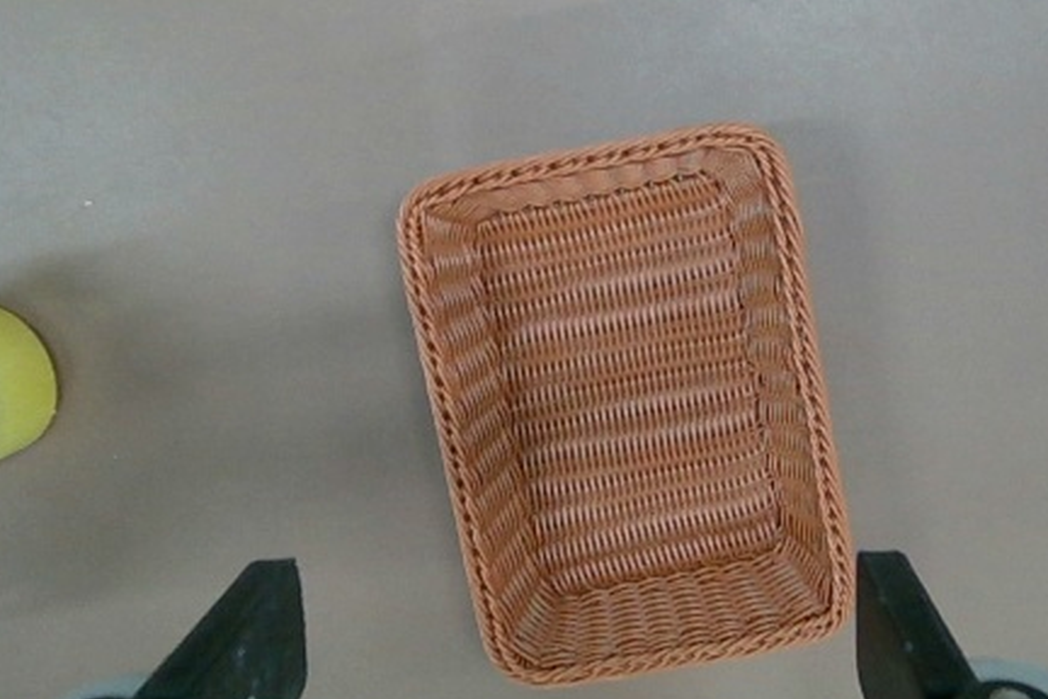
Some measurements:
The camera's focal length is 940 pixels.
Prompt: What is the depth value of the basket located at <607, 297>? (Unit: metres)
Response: around 0.629 m

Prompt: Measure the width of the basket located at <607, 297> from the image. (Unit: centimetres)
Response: around 23.9 cm

